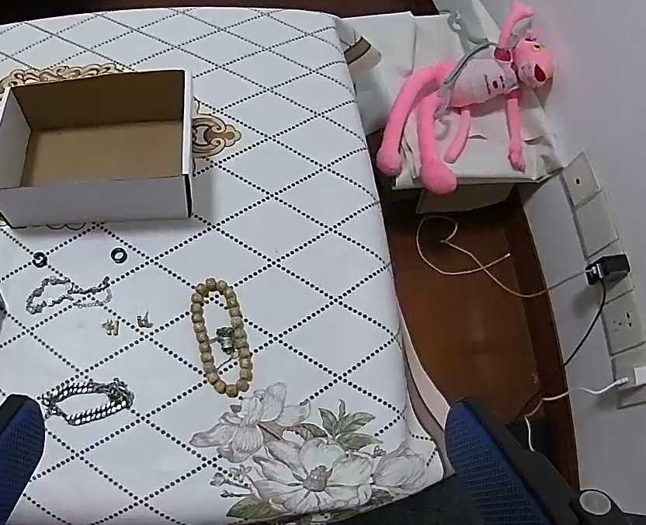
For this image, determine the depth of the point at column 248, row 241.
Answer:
42.0 centimetres
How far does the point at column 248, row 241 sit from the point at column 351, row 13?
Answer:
111.6 centimetres
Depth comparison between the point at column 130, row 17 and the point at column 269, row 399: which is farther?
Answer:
The point at column 130, row 17
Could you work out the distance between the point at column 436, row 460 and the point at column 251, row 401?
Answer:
17.6 centimetres
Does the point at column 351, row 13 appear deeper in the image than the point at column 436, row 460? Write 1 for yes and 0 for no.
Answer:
1
